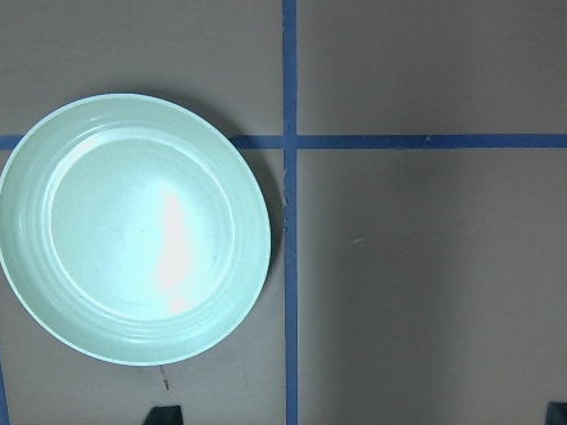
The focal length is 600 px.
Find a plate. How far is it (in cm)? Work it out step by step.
Pixel: (131, 218)
Edges: (68, 104), (193, 354)
Apparent span = sqrt((193 - 68)^2 + (354 - 104)^2) = 280 px
Actual span ≈ 19.7 cm
Distance = focal length * actual span / apparent span = 600 * 19.7 / 280 = 42.2 cm
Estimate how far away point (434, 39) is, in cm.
41.5
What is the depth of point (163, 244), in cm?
45.0
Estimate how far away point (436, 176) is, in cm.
43.9
